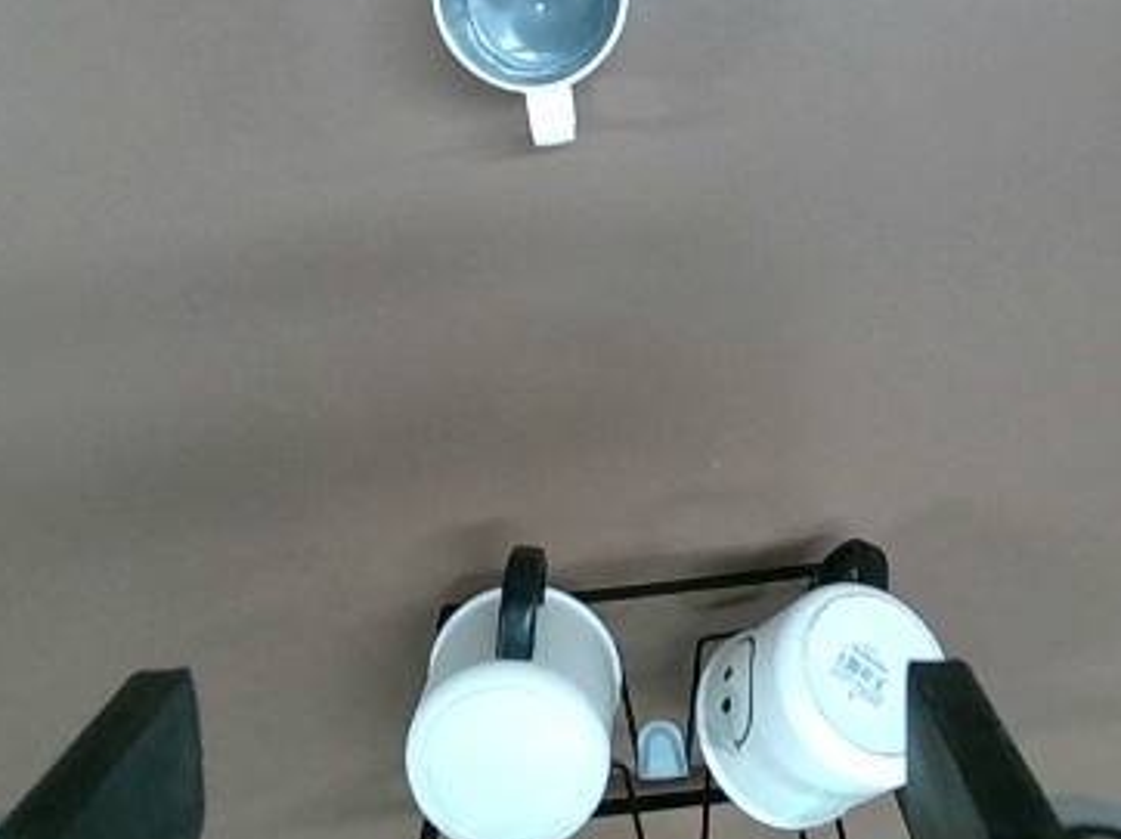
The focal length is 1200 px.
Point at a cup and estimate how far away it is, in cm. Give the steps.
Location: (512, 722)
Endpoints: (427, 678), (612, 729)
Apparent size = sqrt((612 - 427)^2 + (729 - 678)^2) = 192 px
Actual size ≈ 8.3 cm
Depth = focal length * actual size / apparent size = 1200 * 8.3 / 192 = 51.9 cm
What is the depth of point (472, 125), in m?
0.61
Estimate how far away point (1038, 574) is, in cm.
65.8
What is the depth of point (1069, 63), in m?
0.61
